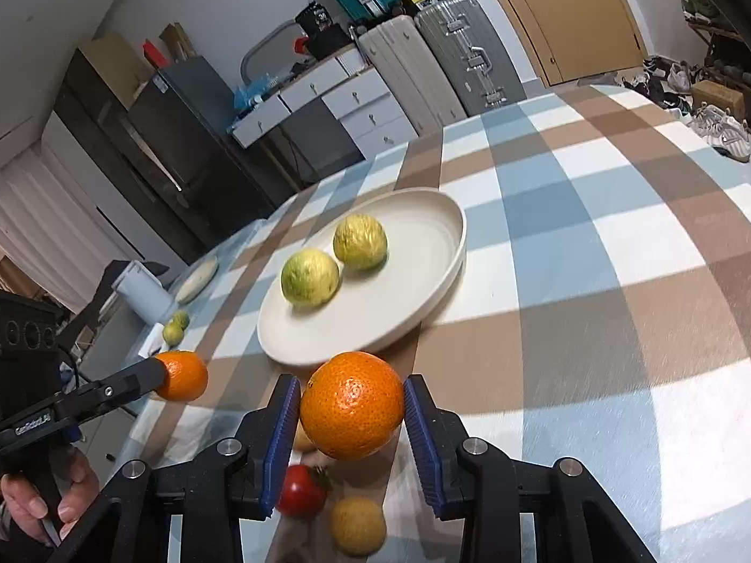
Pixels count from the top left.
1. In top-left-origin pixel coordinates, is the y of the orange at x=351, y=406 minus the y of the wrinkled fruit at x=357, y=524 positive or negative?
Negative
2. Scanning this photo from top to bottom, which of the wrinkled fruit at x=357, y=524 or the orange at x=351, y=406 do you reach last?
The wrinkled fruit
